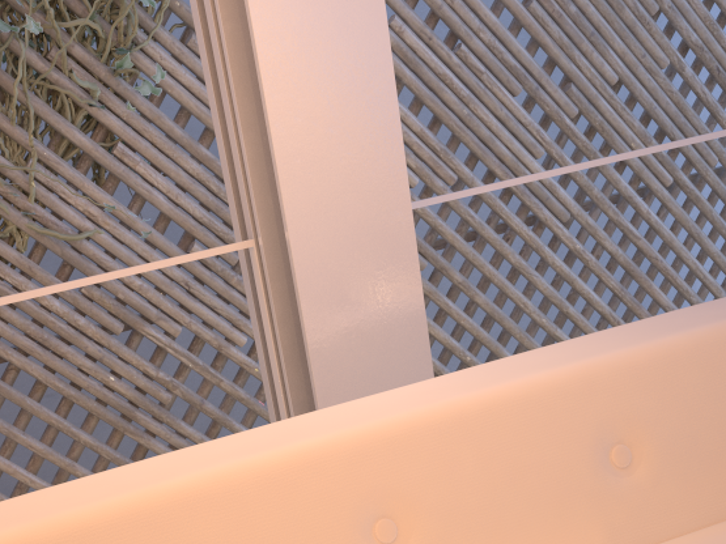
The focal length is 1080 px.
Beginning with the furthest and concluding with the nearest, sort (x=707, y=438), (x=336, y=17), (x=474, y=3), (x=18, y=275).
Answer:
(x=474, y=3)
(x=18, y=275)
(x=336, y=17)
(x=707, y=438)

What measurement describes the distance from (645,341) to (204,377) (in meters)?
2.01

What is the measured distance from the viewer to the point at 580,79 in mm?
3541

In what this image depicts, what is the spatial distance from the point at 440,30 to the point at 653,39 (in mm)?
1216

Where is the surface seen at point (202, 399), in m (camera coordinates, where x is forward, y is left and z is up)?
(2.85, 0.42, -0.32)

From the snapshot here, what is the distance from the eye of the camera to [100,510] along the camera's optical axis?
2.47 ft

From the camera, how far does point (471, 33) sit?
3333 millimetres

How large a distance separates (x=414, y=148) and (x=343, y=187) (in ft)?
6.58

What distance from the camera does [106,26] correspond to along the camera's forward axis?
9.06 ft

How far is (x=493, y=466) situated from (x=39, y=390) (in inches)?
79.5

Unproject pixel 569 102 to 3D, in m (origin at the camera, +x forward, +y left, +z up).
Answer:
(3.52, -0.58, 0.44)

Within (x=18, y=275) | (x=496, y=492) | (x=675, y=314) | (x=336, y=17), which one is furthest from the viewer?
(x=18, y=275)

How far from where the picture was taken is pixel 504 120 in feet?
11.1

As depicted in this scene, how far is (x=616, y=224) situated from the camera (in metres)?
3.65

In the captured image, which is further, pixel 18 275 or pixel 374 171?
pixel 18 275

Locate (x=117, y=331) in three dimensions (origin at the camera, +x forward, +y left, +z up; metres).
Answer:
(2.74, 0.61, -0.14)

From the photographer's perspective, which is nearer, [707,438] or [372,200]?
[707,438]

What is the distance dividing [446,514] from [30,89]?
210cm

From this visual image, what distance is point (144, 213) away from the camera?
420 centimetres

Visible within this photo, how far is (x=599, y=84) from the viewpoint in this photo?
3583 millimetres

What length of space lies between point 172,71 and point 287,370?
1696 millimetres

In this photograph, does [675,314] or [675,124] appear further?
[675,124]

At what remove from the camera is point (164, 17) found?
2908 mm
